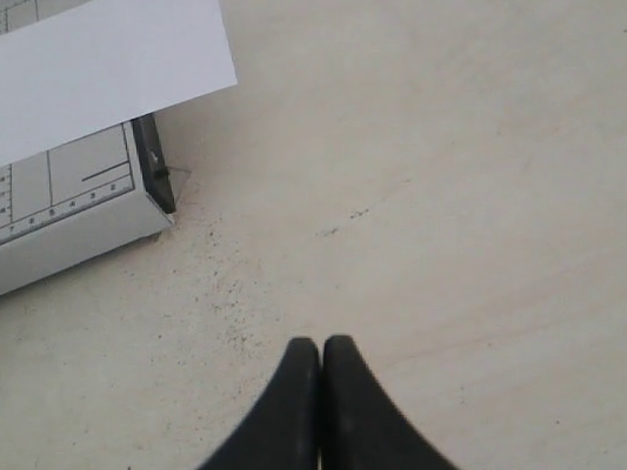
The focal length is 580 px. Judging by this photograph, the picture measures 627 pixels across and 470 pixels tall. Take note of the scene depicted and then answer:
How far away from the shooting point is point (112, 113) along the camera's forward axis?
0.960 feet

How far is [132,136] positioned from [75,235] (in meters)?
0.054

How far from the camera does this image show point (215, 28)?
1.000 ft

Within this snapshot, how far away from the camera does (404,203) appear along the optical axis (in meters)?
0.270

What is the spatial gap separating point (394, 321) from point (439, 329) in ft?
0.061

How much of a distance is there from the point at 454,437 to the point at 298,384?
142 millimetres

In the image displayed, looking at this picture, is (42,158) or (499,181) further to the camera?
(42,158)

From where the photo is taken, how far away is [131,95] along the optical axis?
0.295 m

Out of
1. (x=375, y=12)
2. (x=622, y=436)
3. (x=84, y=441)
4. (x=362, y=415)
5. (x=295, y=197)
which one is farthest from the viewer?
(x=375, y=12)

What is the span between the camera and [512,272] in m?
0.241

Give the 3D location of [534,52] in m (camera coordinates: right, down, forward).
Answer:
(0.113, -0.093, 0.294)

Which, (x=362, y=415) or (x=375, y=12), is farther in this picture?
(x=375, y=12)

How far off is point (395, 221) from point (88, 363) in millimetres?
155

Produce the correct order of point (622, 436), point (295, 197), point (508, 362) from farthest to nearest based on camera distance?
1. point (295, 197)
2. point (508, 362)
3. point (622, 436)

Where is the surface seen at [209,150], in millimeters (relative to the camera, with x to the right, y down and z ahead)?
(-56, -46, 316)

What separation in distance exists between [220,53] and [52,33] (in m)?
0.116

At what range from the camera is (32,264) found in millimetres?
280

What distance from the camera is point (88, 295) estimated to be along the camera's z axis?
288 millimetres

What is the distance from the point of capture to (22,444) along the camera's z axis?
25.8 cm

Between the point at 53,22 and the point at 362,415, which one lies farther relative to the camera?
the point at 53,22

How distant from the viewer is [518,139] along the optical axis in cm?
27.2

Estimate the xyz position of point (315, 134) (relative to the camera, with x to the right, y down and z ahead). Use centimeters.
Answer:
(0.1, -5.3, 30.4)

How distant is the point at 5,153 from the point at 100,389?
0.130 meters
